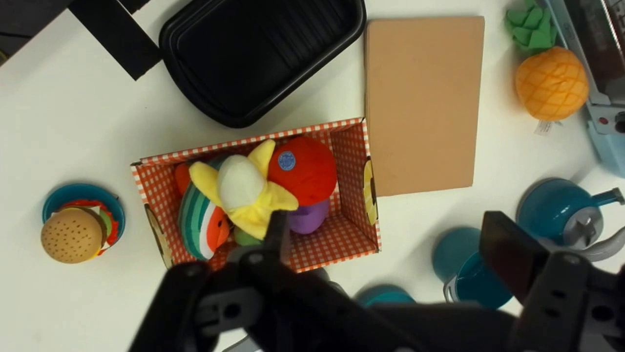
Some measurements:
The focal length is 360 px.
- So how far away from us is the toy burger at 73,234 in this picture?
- It's 16.5 in away.
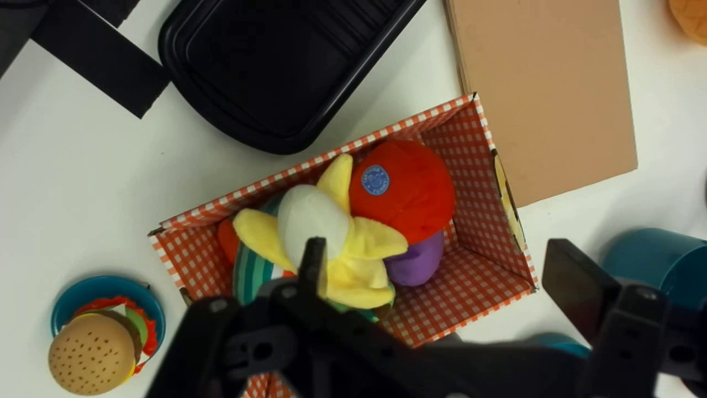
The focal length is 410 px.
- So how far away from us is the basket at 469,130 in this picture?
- It's 13.1 in away.
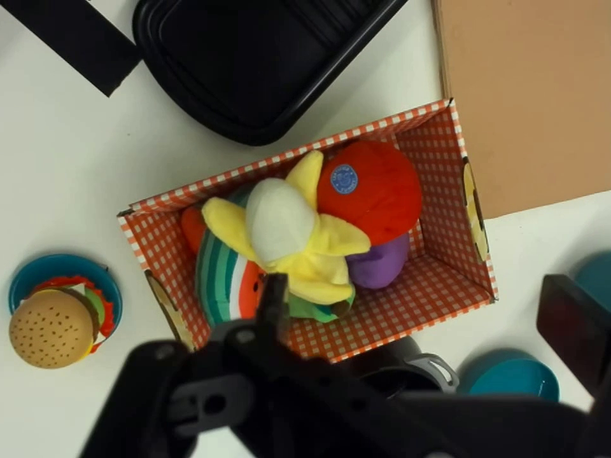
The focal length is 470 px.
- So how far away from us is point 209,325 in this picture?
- It's 15.1 in away.
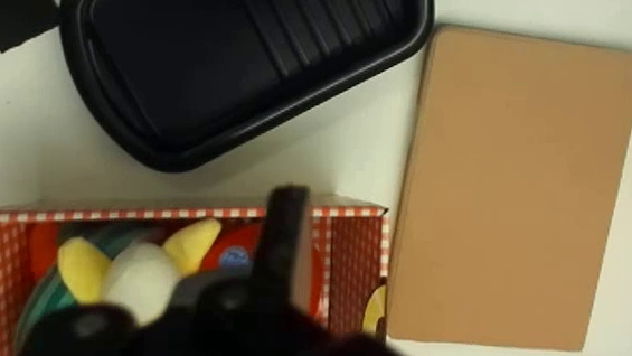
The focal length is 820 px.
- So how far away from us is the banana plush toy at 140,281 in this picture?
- It's 19.0 in away.
